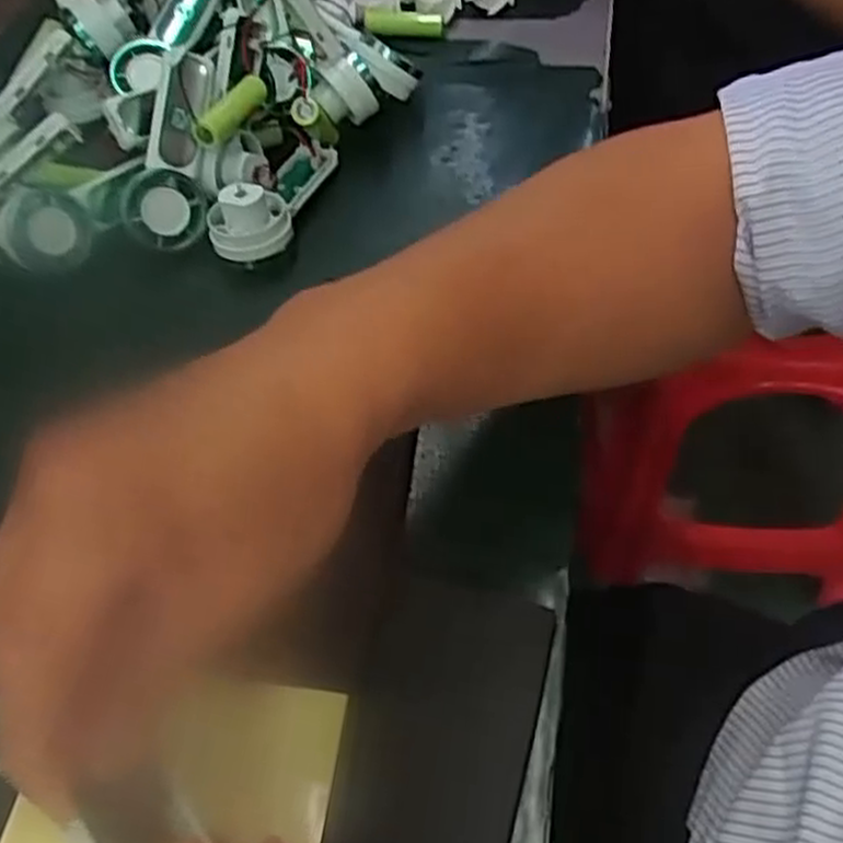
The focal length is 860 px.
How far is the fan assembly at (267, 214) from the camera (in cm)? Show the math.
Edges: (207, 232), (338, 163)
Actual size ≈ 7.4 cm
Apparent size = √((338 − 207)² + (232 − 163)²) = 148 px
Depth = focal length × actual size / apparent size = 860 × 7.4 / 148 = 43.0 cm
